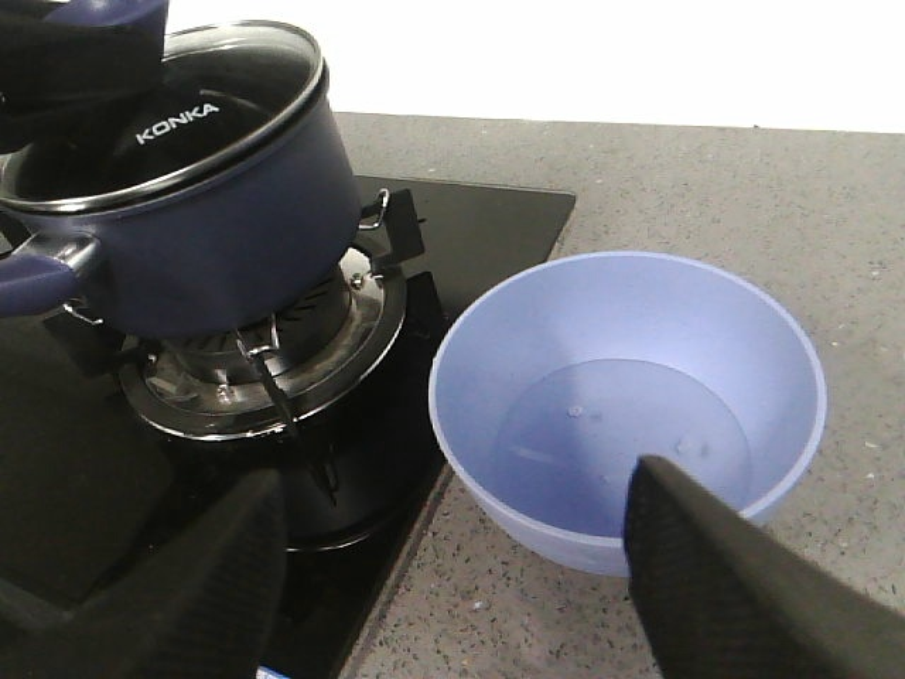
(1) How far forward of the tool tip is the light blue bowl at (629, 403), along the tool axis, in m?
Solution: 0.200 m.
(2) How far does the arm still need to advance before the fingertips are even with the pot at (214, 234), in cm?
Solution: 19.0 cm.
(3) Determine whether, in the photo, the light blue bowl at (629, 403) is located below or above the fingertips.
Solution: Above.
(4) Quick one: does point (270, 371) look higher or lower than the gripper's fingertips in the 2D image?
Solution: Higher.
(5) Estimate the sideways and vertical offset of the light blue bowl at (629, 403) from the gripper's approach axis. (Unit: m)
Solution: 0.085 m right; 0.082 m down.
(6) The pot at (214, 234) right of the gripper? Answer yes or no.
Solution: No.
